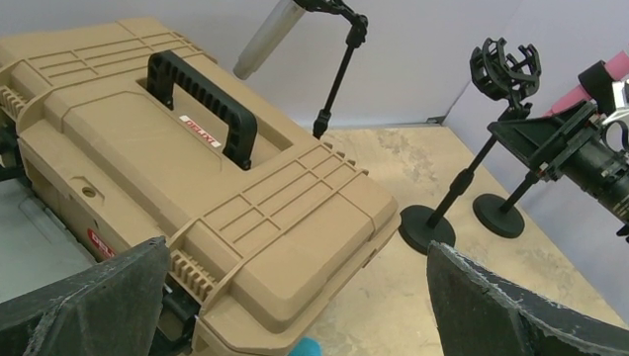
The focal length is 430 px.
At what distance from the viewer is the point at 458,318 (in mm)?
113

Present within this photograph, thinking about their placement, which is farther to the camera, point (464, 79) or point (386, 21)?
point (464, 79)

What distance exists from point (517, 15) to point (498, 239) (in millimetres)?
495

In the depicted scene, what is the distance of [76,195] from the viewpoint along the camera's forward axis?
378 mm

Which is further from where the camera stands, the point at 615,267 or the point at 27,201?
the point at 615,267

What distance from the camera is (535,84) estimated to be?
59.5cm

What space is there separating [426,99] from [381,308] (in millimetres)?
574

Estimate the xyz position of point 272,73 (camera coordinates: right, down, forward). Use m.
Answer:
(-0.076, -0.188, 0.768)

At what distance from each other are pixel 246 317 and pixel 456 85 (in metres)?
0.863

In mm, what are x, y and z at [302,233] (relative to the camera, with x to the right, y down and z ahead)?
(-11, 49, 374)

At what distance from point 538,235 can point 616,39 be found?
0.395 meters

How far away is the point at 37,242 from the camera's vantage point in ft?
1.540

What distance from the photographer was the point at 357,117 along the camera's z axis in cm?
94.9

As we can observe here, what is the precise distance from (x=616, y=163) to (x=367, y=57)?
47.6 cm

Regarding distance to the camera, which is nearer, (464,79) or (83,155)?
(83,155)

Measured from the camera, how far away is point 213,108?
0.405m

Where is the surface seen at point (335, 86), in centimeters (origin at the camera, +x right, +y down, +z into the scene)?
(3.0, -13.1, 60.8)

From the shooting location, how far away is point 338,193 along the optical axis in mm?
429

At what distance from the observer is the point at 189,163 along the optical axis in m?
0.394

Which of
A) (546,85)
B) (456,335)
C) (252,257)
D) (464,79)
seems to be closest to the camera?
(456,335)

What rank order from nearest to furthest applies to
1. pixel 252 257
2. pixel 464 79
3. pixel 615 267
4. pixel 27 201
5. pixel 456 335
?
pixel 456 335, pixel 252 257, pixel 27 201, pixel 615 267, pixel 464 79

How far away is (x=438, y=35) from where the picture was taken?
87.0cm

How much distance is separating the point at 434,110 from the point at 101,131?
840mm
